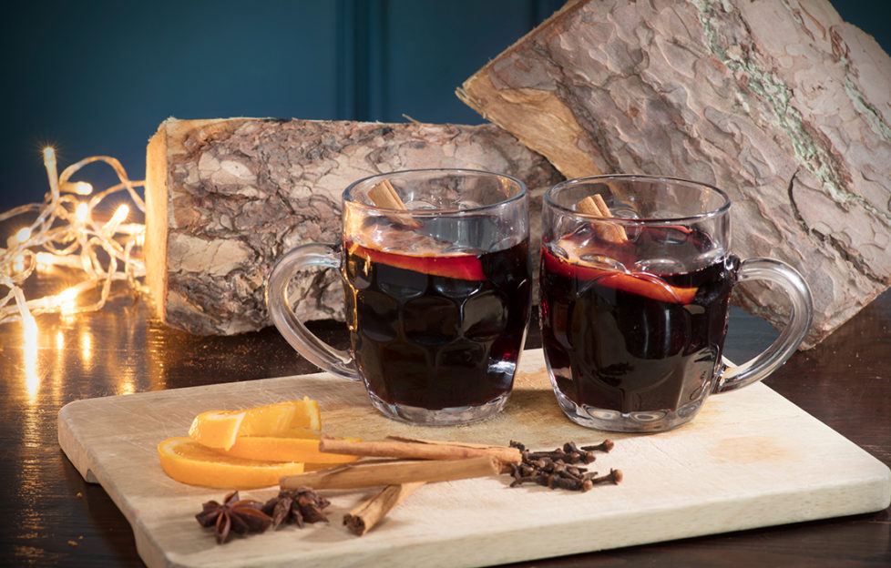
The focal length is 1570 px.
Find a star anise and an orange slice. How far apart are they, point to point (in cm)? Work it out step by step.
Star anise: pixel (233, 516), depth: about 59.0 cm
Orange slice: pixel (220, 466), depth: about 62.6 cm
Offset across the image: about 1.8 cm
Depth offset = 62.6 - 59.0 = 3.6 cm
Total distance = sqrt(offset across the image^2 + depth offset^2) = sqrt(1.8^2 + 3.6^2) = 4.0 cm
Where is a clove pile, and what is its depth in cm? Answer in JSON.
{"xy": [562, 467], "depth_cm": 63.2}
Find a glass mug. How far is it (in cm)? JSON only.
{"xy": [649, 301], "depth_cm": 64.8}
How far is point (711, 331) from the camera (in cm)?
66.5
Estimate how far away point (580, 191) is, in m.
0.693
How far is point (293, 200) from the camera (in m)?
0.839
